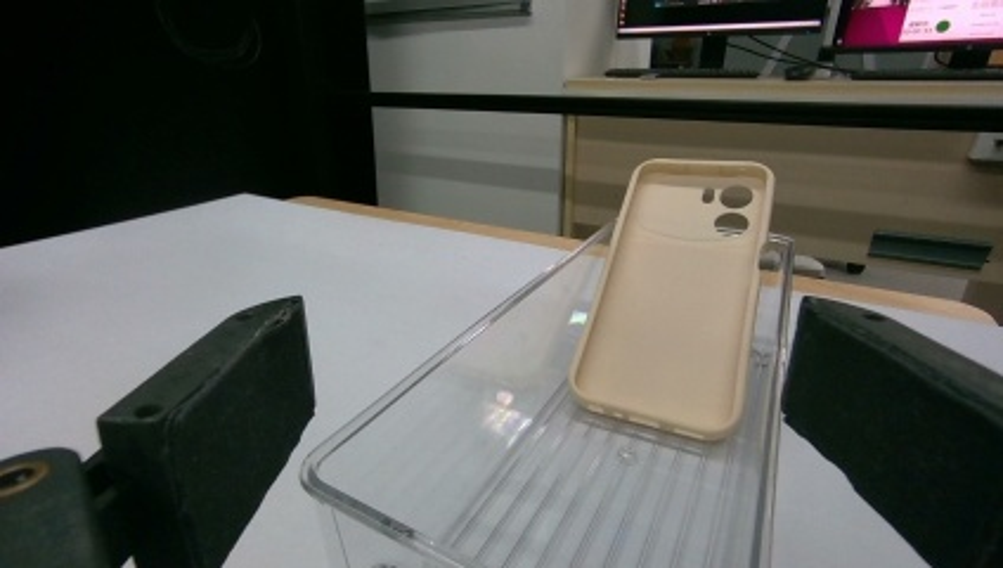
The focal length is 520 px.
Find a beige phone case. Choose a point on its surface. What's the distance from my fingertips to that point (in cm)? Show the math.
Where the fingertips would meet: pixel (540, 313), depth ≈ 11.2 cm
Beige phone case: pixel (675, 304), depth ≈ 26.8 cm
Ahead = object depth - fingertip depth = 26.8 - 11.2 = 15.6 cm
Right of the fingertips ≈ 8.3 cm
Down from the fingertips ≈ 0.4 cm
Total distance = sqrt(ahead^2 + right^2 + down^2) = sqrt(15.6^2 + 8.3^2 + 0.4^2) = 17.7 cm
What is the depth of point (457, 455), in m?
0.19
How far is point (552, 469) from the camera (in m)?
0.21
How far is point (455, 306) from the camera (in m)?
0.37
